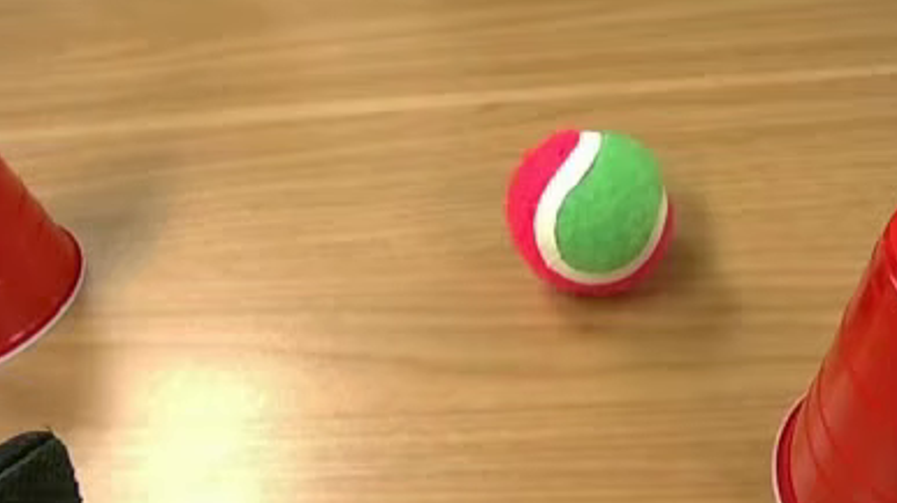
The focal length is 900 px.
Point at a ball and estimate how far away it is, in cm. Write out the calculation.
Pixel: (589, 200)
Opposite edges: (508, 213), (671, 213)
Apparent size = 671 - 508 = 163 px
True size ~ 6.2 cm
Depth = focal length * true size / apparent size = 900 * 6.2 / 163 = 34.2 cm
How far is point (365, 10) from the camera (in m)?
0.562
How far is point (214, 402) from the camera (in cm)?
34.7
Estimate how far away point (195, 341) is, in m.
0.371
